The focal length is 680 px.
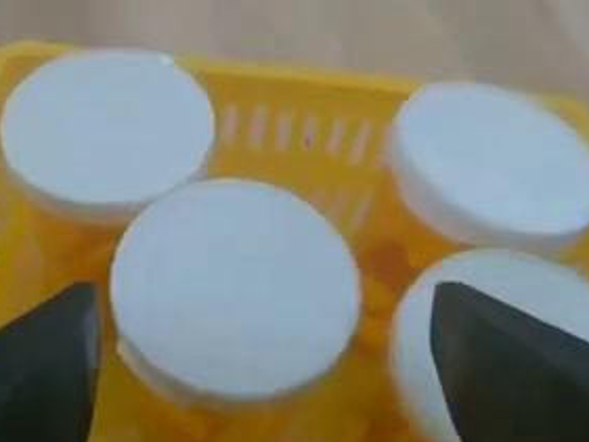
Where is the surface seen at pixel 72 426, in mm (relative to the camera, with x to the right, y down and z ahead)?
(-29, 27, 87)

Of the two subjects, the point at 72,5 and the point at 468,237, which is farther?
the point at 72,5

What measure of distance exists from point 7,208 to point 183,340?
0.217 feet

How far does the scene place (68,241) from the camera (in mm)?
141

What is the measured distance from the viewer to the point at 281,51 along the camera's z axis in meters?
0.27

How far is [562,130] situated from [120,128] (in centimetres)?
9.6

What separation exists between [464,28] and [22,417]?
0.26m

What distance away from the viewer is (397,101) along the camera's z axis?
0.614 ft

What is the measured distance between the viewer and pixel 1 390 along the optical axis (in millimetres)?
65

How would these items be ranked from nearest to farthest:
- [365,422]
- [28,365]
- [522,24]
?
[28,365] < [365,422] < [522,24]

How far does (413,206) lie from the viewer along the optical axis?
0.14 metres

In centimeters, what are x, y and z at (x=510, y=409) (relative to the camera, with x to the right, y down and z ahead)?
(2.6, 2.3, 8.7)

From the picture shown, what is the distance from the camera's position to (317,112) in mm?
188

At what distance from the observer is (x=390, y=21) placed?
28.6 centimetres

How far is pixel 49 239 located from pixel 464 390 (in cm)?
9.1

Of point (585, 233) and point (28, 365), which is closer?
point (28, 365)

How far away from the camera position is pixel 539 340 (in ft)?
0.28

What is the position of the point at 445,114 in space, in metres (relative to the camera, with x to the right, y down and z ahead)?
(0.032, -0.023, 0.153)

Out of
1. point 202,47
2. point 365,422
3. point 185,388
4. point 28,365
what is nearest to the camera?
point 28,365

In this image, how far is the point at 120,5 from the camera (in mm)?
265

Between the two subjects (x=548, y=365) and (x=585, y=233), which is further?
(x=585, y=233)

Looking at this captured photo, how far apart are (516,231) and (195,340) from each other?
0.07 m

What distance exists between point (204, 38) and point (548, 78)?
0.444 ft
